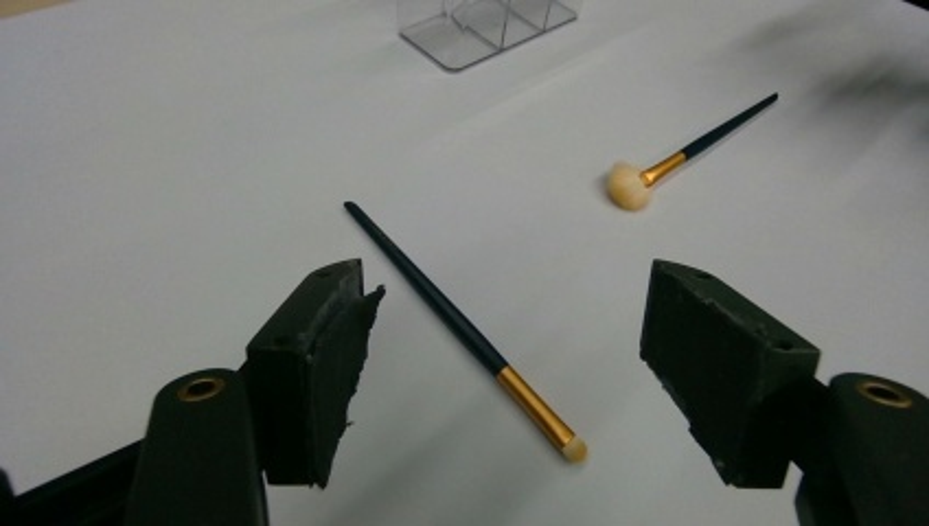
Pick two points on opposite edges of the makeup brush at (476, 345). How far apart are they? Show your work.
Real size ≈ 15.4 cm
Edge pixels: (343, 205), (583, 458)
Apparent size = sqrt((583 - 343)^2 + (458 - 205)^2) = 349 px
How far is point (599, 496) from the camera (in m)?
0.17
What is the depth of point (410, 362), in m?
0.19
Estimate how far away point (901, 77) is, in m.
0.34
